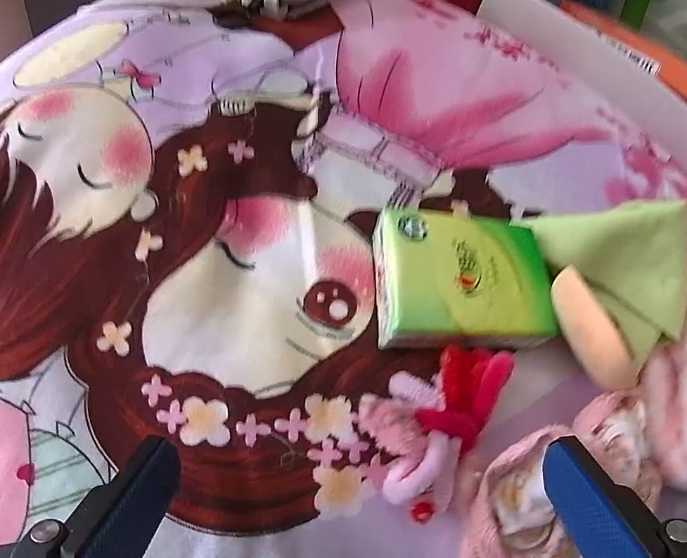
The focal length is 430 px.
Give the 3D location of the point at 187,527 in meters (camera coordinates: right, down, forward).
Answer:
(-0.049, 0.075, 0.110)

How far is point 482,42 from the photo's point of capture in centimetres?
27.7

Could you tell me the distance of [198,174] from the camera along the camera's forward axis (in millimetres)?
166

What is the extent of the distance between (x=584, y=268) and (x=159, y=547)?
190 mm

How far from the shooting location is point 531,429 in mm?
144

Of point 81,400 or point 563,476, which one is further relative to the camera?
point 81,400

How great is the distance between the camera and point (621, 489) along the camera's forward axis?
73 mm

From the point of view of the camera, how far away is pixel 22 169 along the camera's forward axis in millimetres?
145

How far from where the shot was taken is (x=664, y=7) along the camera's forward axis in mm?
400

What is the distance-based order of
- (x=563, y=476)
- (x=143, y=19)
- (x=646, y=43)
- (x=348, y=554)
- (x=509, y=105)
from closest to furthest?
1. (x=563, y=476)
2. (x=348, y=554)
3. (x=143, y=19)
4. (x=509, y=105)
5. (x=646, y=43)

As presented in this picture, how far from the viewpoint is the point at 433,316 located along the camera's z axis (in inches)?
5.40

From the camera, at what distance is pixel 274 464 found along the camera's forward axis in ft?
0.410

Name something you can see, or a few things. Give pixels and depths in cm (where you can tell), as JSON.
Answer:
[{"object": "red-and-pink hair tie", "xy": [460, 396]}, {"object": "crumpled pink cloth", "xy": [516, 508], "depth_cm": 10.9}]

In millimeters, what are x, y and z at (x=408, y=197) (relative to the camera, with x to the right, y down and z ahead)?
(28, -36, 185)

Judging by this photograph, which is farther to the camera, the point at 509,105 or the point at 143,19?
the point at 509,105

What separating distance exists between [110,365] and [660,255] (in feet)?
0.714

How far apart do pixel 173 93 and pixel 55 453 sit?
15.8 centimetres

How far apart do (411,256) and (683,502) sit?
0.179 meters
